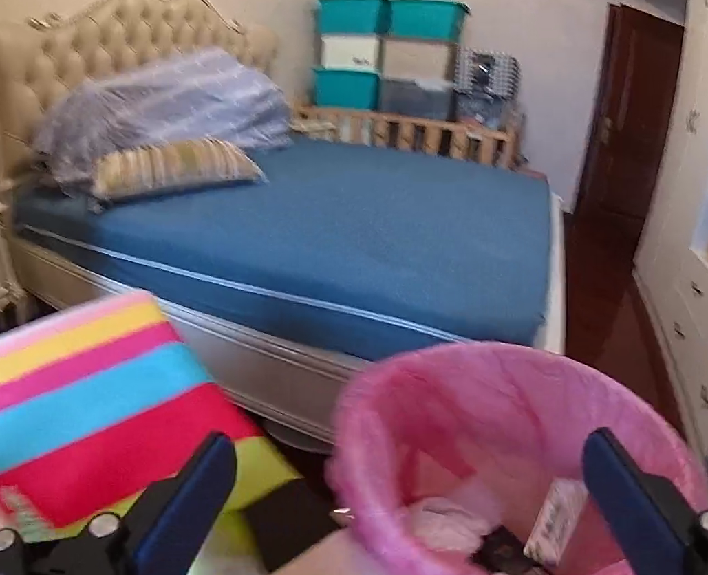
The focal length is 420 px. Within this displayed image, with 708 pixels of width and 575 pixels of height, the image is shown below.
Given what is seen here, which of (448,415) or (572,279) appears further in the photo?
(572,279)

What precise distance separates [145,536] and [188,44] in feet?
8.383

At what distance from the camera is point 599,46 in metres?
2.833

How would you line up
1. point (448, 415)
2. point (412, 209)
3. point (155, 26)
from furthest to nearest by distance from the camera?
point (155, 26) > point (412, 209) > point (448, 415)

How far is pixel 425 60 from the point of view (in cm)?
281.1

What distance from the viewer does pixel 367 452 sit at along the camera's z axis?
211 millimetres

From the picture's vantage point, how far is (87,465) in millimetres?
219

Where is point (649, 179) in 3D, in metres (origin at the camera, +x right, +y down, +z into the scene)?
(2.449, -0.975, 2.888)

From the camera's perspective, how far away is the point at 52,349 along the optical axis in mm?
319

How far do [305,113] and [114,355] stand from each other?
336.6 centimetres

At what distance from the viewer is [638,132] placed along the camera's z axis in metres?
2.800

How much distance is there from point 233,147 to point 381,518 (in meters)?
1.380

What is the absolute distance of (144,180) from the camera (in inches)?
44.75

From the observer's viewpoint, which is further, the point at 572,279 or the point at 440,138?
the point at 440,138

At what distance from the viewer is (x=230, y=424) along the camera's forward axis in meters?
0.269

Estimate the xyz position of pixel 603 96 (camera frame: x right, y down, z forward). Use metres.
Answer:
(2.022, -1.666, 2.866)

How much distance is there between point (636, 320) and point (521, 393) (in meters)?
2.228
